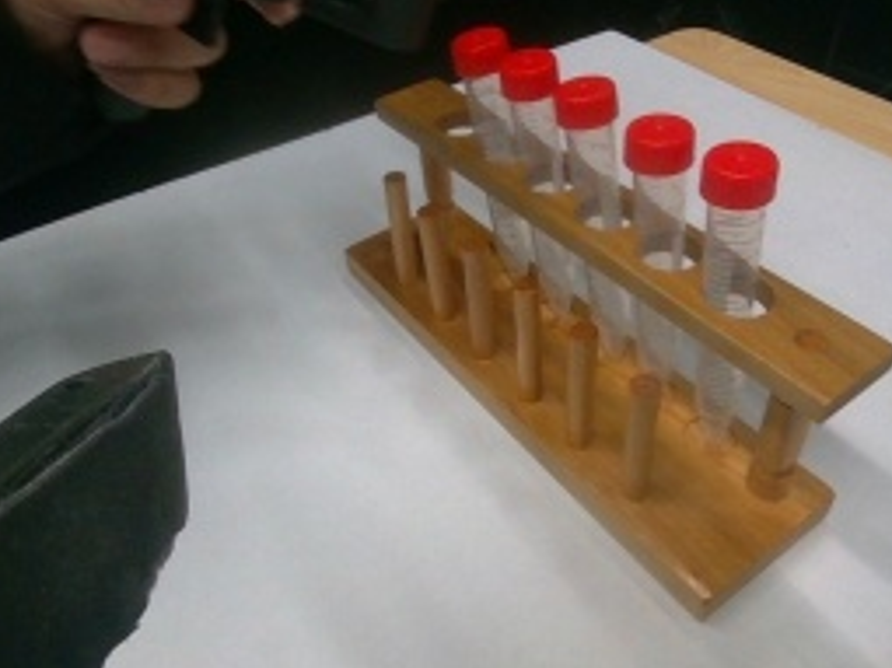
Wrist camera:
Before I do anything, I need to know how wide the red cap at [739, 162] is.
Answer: 1.9 cm
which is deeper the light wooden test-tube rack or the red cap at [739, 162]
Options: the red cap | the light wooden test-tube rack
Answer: the light wooden test-tube rack
